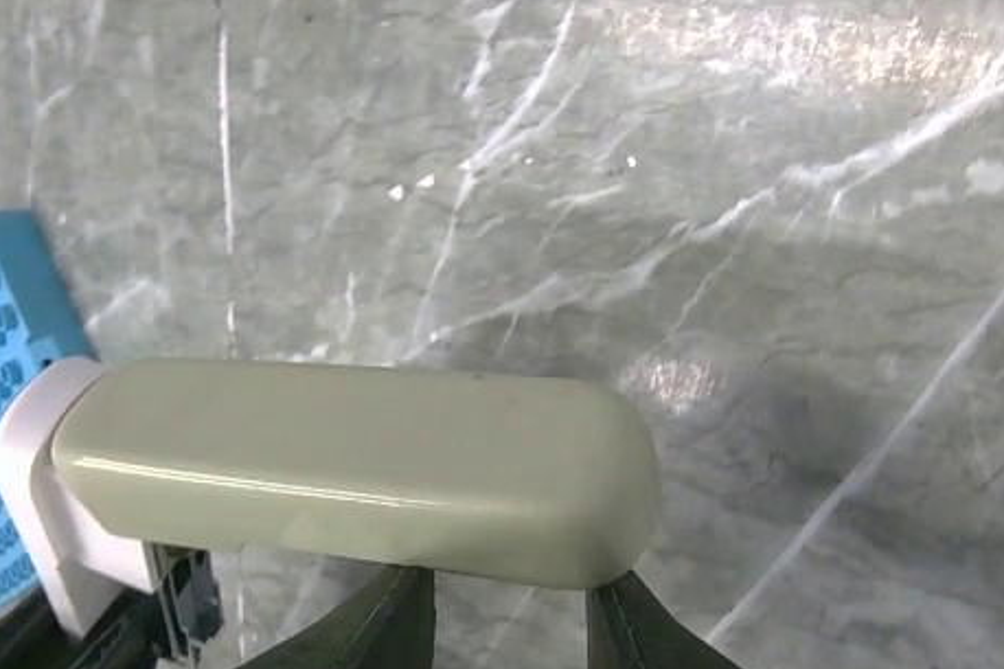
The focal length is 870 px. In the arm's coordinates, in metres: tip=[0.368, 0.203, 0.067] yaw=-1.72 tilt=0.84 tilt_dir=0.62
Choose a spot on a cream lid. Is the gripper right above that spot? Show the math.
Cream lid: pixel (347, 463)
Where the gripper would land: (661, 488)
Offset right in the image: about -0.010 m
Offset up in the image: about 0.024 m
Image right, in the arm's axes = (cos(yaw), sin(yaw)) = (cos(-1.72), sin(-1.72)) = (-0.149, -0.989)
Image up, in the arm's axes = (-sin(yaw), cos(yaw)) = (0.989, -0.149)
Move = offset right * image right + offset up * image up = -0.010 * (-0.149, -0.989) + 0.024 * (0.989, -0.149) = (0.025, 0.006) m
New position = tip + move = (0.368, 0.203) + (0.025, 0.006) = (0.393, 0.209) m
Distance to move = sqrt(0.025^2 + 0.006^2) = 0.026 m
Lined up (within 0.02 m)? 0.026 >= 0.02, so no
